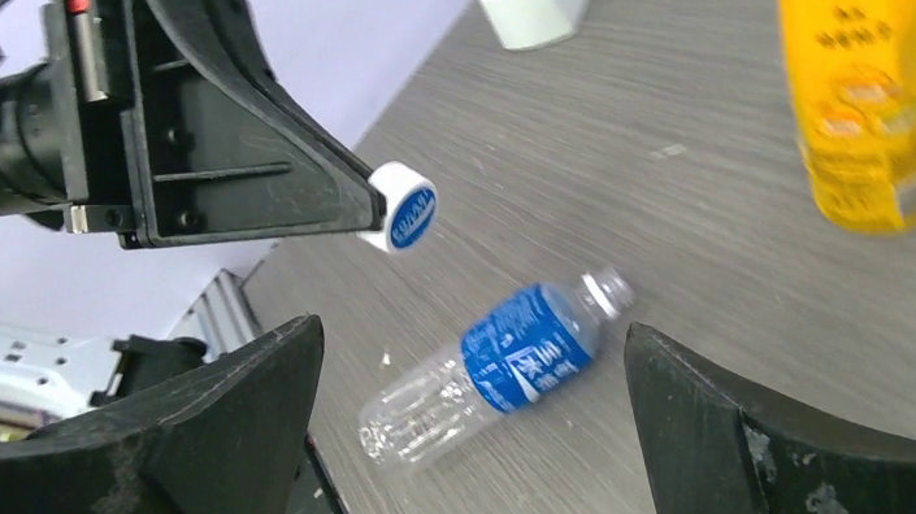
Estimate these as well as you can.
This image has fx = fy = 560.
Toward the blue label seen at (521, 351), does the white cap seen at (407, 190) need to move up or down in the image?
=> down
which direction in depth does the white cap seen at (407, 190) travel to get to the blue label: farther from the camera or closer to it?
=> farther
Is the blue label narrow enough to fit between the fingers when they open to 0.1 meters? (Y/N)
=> Y.
